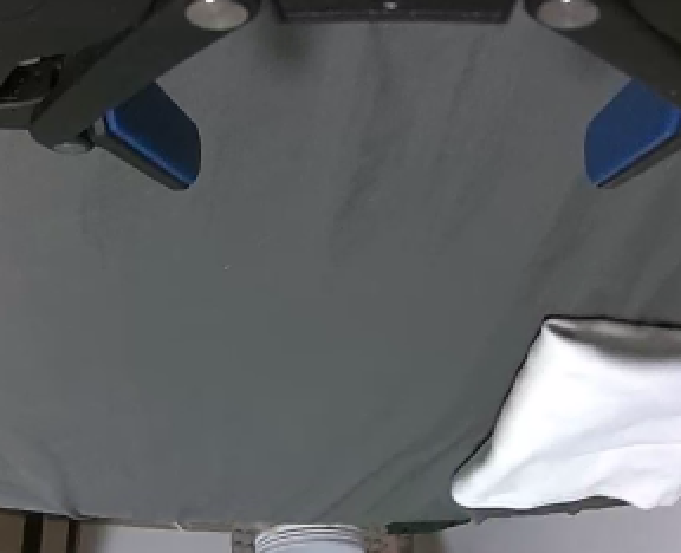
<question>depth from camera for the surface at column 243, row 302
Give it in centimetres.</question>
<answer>28.1cm</answer>
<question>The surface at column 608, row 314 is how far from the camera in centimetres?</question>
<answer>32.4cm</answer>
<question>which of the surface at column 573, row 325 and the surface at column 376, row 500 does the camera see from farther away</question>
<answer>the surface at column 376, row 500</answer>
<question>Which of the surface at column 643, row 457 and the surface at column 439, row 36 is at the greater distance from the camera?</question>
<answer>the surface at column 643, row 457</answer>
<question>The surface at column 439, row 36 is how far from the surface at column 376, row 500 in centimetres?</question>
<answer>38.5cm</answer>
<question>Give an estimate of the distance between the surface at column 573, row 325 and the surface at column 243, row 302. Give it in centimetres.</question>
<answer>18.3cm</answer>
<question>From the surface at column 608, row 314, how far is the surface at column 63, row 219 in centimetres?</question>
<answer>29.0cm</answer>
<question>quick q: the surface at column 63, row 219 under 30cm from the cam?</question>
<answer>yes</answer>
